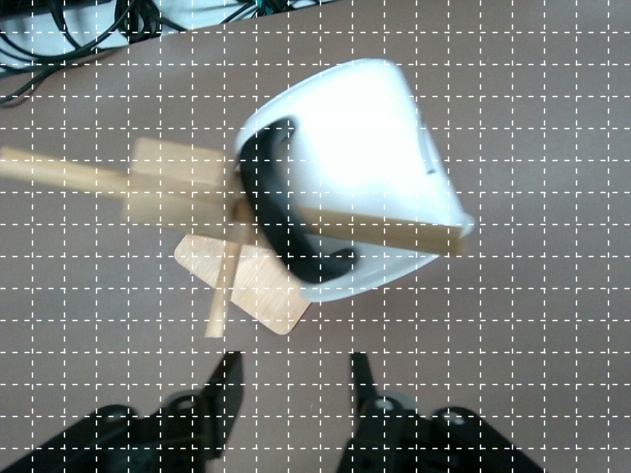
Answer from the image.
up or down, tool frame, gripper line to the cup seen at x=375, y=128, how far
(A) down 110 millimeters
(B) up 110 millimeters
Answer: B
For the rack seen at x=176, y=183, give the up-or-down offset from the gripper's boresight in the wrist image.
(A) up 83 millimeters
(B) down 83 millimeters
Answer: A
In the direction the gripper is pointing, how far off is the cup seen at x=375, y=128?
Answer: 7 millimeters.
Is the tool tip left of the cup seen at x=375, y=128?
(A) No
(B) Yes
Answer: B
